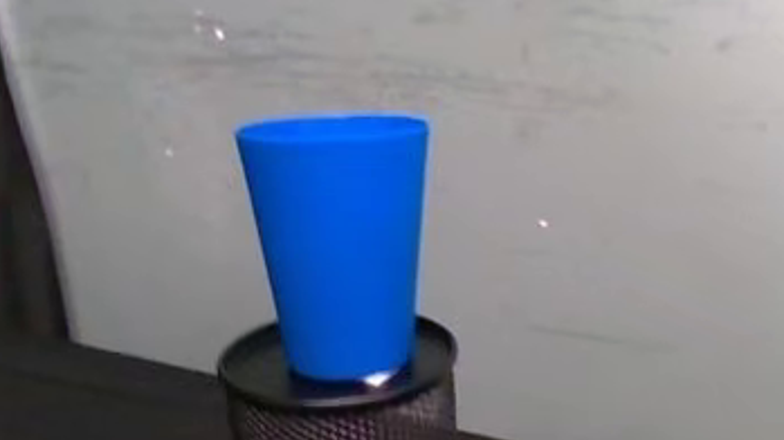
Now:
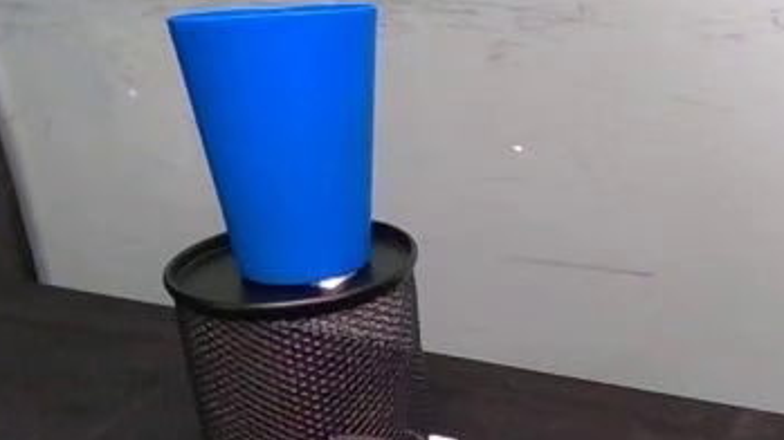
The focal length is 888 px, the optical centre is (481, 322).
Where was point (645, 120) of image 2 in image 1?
[669, 201]
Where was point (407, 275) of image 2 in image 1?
[448, 373]
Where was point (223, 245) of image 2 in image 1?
[273, 334]
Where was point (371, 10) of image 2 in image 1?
[423, 127]
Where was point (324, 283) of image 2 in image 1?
[369, 379]
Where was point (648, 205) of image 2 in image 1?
[669, 283]
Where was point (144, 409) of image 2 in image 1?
out of view
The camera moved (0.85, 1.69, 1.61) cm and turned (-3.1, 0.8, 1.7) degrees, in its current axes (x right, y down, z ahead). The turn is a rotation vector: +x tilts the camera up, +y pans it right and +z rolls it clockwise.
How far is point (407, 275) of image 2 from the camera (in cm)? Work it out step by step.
Same point in image 1: (448, 373)
Lens distortion: small
Corrected for the turn = (448, 373) rotated by (3.1, -0.8, -1.7) degrees = (436, 326)
Shift in y = 326 - 275 = 51 px
Pixels from centre = 326 - 322 = 4 px
Depth = (focal length * move down - pixels from centre * move ahead) / shift = (888 * 1.69 - 4 * 1.61) / 51 = (1500.72 - 6.44) / 51 = 1494.28 / 51 = 29.3 cm
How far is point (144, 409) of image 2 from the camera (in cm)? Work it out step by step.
Same point in image 1: out of view, so can't triangulate
Depth by eye ≈ 40.9 cm
